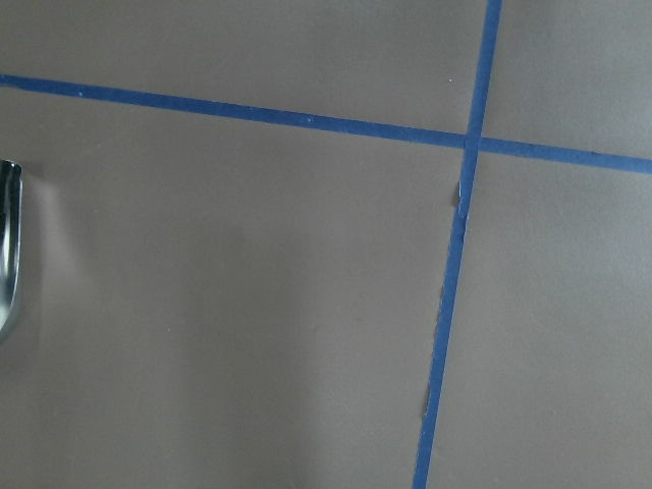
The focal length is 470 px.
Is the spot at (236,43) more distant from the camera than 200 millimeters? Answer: Yes
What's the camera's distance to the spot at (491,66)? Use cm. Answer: Close to 33.6 centimeters.
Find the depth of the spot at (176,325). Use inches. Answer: That's 13.9 inches.
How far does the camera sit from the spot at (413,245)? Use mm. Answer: The spot at (413,245) sits about 345 millimeters away.
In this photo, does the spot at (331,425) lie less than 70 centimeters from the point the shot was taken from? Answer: Yes
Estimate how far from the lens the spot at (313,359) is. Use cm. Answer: Maybe 35.1 centimeters.
